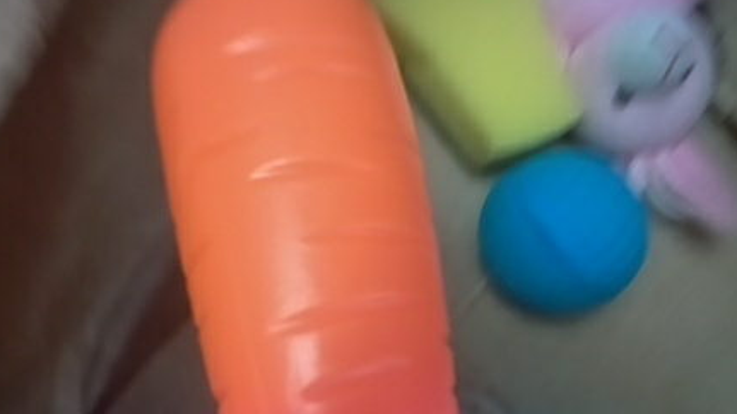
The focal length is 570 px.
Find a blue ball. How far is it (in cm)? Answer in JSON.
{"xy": [563, 226], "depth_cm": 12.8}
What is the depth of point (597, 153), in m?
0.146
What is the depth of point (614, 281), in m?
0.129
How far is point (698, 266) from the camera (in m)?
0.161
